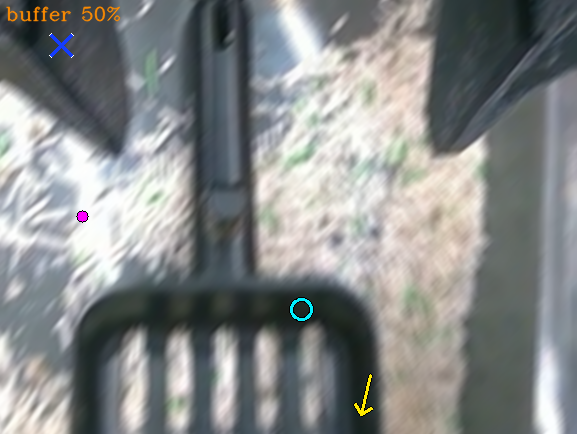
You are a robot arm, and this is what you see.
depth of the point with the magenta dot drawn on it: 0.294 m
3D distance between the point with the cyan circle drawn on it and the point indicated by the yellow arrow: 0.041 m
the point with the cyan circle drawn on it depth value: 0.278 m
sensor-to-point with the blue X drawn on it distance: 0.106 m
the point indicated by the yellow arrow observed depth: 0.279 m
